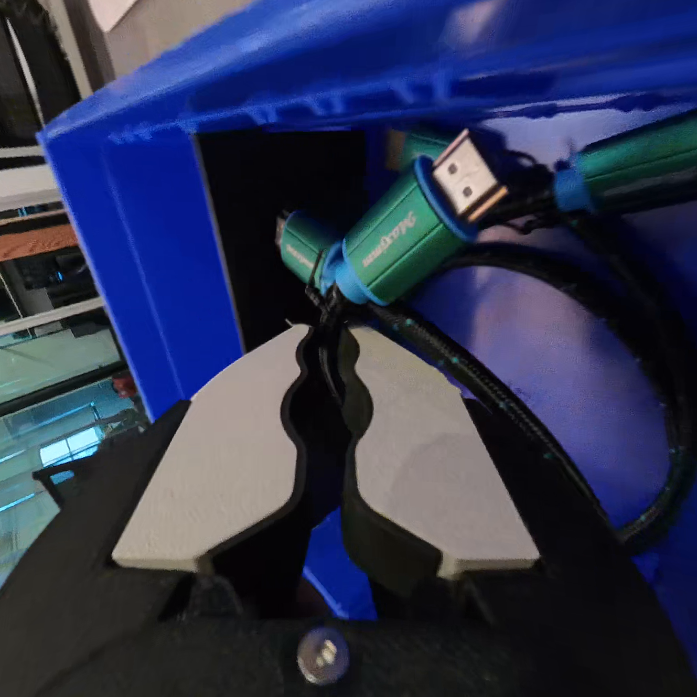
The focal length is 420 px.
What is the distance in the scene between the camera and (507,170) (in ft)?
0.450

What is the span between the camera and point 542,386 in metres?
0.154

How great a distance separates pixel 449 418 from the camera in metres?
0.090

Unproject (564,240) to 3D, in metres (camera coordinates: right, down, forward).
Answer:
(0.064, -0.032, 0.131)

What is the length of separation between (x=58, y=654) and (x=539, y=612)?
0.062 meters

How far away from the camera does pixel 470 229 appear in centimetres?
8.5

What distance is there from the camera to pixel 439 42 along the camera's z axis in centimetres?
4.3

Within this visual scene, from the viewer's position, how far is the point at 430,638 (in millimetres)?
50

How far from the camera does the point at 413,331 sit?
105 mm

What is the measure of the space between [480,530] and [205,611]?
42 millimetres

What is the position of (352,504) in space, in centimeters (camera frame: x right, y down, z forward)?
(0.1, 2.7, 7.1)

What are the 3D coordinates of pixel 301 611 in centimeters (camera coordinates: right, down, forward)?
(-2.2, 12.4, 19.4)

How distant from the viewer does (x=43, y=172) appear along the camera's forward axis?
3227 mm

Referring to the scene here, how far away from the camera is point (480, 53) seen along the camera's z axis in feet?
0.149
